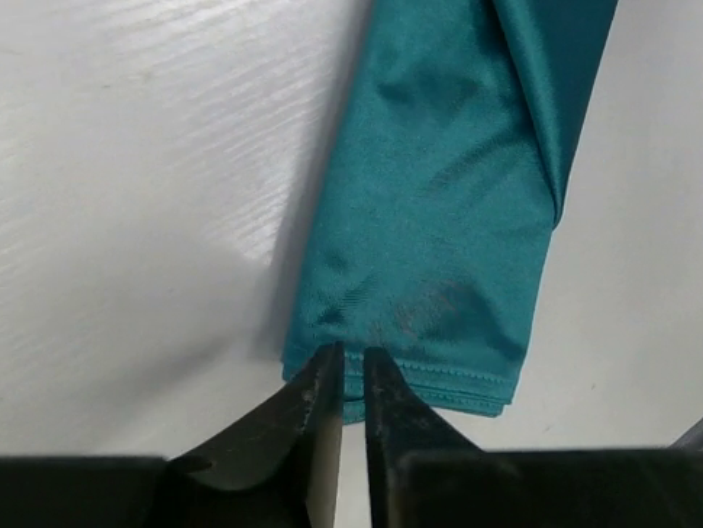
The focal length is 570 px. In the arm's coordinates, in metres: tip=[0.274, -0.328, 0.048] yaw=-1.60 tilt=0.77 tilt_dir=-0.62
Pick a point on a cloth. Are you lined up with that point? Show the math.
Cloth: pixel (437, 218)
Spot straight below the gripper: (316, 330)
Error right in the picture: about 0.043 m
Error up in the picture: about 0.030 m
Picture right, in the arm's axes = (cos(yaw), sin(yaw)) = (cos(-1.60), sin(-1.60)) = (-0.029, -1.000)
Picture up, in the arm's axes = (-sin(yaw), cos(yaw)) = (1.000, -0.029)
Move = error right * picture right + error up * picture up = 0.043 * (-0.029, -1.000) + 0.030 * (1.000, -0.029) = (0.029, -0.044) m
New position = tip + move = (0.274, -0.328) + (0.029, -0.044) = (0.303, -0.372) m
Distance to move = sqrt(0.029^2 + (-0.044)^2) = 0.053 m
Lined up (within 0.02 m)? 0.053 >= 0.02, so no
